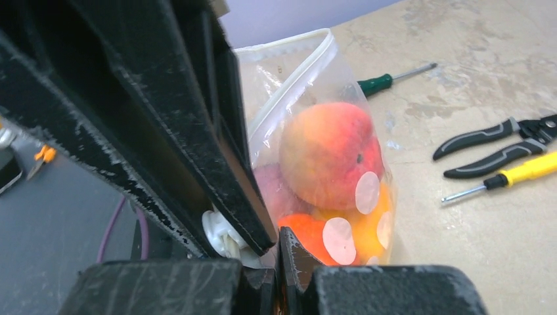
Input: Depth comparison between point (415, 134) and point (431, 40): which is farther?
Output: Point (431, 40)
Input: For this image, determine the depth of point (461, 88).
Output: 15.6 in
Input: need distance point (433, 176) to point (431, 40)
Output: 10.5 in
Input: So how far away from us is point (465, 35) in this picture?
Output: 17.8 in
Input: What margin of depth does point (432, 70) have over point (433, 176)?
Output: 3.8 in
